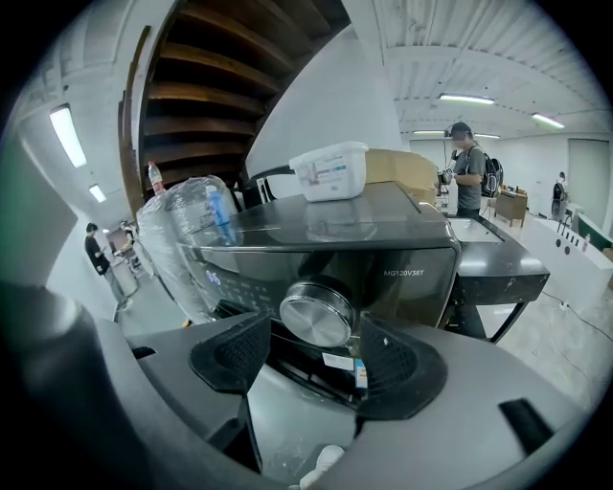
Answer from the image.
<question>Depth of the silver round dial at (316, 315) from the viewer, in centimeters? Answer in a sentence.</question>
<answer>Seen from the camera, the silver round dial at (316, 315) lies at a depth of 10.2 cm.</answer>
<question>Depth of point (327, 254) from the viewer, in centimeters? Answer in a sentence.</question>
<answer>Seen from the camera, point (327, 254) lies at a depth of 9.8 cm.</answer>
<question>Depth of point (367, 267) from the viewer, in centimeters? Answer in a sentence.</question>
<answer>Seen from the camera, point (367, 267) lies at a depth of 9.1 cm.</answer>
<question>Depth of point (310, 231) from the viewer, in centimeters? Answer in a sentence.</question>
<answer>Seen from the camera, point (310, 231) lies at a depth of 13.4 cm.</answer>
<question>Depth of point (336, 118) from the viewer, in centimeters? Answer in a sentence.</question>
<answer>Seen from the camera, point (336, 118) lies at a depth of 110.7 cm.</answer>
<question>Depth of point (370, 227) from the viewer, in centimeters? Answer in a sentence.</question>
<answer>Seen from the camera, point (370, 227) lies at a depth of 12.3 cm.</answer>
